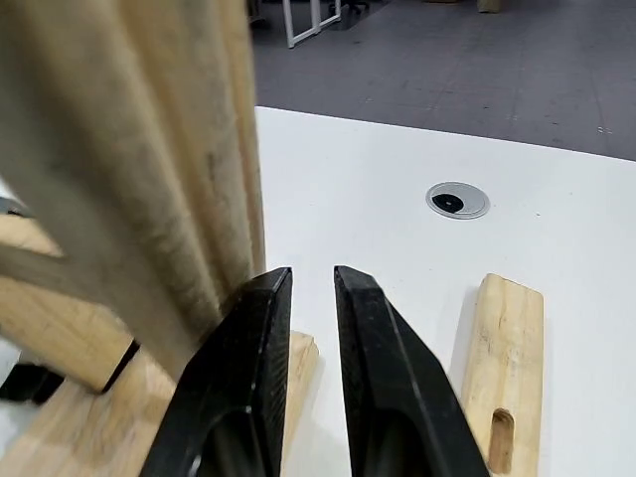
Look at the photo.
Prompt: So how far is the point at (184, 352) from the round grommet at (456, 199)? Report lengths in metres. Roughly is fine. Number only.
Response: 0.29

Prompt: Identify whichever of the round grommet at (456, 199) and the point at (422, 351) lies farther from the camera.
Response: round grommet at (456, 199)

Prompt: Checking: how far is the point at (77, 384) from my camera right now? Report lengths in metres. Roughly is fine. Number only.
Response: 0.18

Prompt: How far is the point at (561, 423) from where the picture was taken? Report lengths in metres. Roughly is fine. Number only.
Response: 0.17

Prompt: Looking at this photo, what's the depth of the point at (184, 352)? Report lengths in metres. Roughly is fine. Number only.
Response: 0.08

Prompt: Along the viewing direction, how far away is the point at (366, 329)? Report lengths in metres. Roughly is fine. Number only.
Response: 0.07

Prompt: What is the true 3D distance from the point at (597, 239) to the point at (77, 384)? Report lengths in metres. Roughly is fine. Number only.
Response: 0.40

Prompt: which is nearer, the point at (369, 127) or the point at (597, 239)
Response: point at (597, 239)

